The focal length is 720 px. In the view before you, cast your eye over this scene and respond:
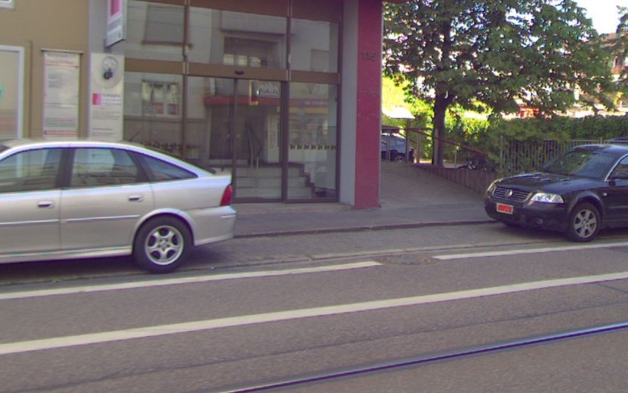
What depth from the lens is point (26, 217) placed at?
24.6ft

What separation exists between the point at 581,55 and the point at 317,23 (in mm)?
6743

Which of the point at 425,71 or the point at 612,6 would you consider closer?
the point at 425,71

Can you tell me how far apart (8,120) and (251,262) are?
186 inches

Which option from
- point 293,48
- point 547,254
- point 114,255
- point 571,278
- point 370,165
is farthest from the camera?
point 293,48

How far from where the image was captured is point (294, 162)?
15981 mm

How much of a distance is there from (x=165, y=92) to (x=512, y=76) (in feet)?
38.4

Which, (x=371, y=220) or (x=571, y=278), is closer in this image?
(x=571, y=278)

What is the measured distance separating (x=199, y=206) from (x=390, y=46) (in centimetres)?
1030

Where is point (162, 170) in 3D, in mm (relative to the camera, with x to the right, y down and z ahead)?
(-1811, -310, 8826)

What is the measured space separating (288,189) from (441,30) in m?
7.32

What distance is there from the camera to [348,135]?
13.6 m

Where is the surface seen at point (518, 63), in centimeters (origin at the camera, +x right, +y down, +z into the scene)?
(495, -307, 1684)

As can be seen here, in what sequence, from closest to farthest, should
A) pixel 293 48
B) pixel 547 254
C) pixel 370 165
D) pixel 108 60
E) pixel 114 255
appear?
pixel 114 255, pixel 547 254, pixel 108 60, pixel 370 165, pixel 293 48

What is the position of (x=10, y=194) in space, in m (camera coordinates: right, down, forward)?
(-3.01, -0.04, 7.39)

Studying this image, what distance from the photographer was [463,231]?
11255mm

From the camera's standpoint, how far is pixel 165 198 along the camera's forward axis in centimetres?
810

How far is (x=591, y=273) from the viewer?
26.7 ft

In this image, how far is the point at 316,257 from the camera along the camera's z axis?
29.8 ft

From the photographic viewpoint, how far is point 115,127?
1148 centimetres

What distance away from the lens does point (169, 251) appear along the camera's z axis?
8313 mm

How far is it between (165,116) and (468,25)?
10505mm
